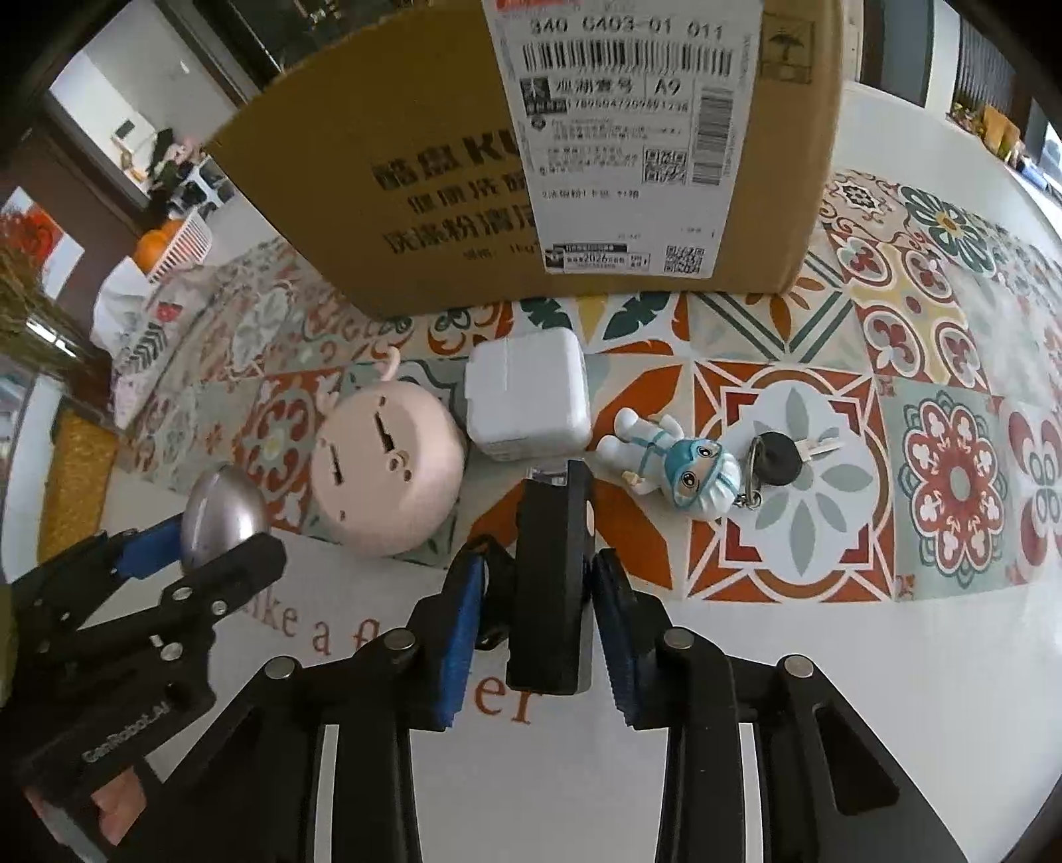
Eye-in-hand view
the white power adapter @ x=525, y=385 real width (metres) = 0.044
the cardboard box @ x=348, y=154 depth estimate (metres) = 0.107
the white power adapter @ x=525, y=385 z-depth (metres) = 0.146
